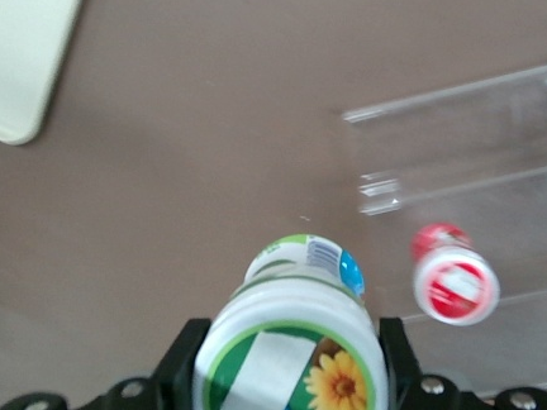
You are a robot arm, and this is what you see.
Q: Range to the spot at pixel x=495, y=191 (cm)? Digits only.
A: 48.5
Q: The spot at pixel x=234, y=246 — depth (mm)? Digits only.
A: 557
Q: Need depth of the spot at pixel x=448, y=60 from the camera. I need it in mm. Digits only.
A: 462
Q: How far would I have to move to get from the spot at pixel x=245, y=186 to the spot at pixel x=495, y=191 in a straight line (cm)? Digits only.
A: 26.6
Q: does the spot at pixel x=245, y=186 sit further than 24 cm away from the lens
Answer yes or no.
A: Yes.
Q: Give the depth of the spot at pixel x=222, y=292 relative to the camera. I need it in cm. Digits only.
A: 57.5
